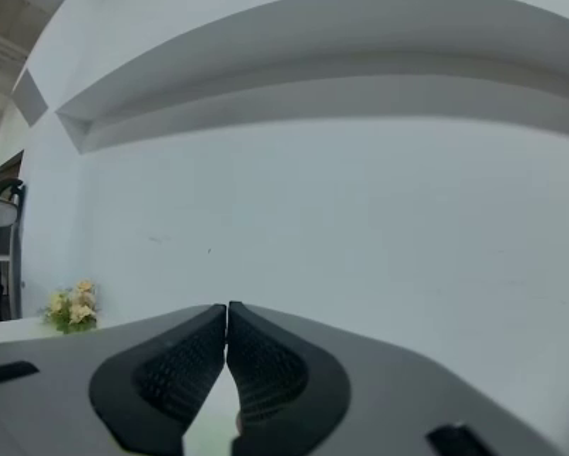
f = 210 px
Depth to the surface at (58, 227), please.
roughly 58.8 cm

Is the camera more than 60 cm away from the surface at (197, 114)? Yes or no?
no

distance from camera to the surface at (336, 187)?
roughly 38.6 cm

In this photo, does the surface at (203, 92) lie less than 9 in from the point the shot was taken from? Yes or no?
no

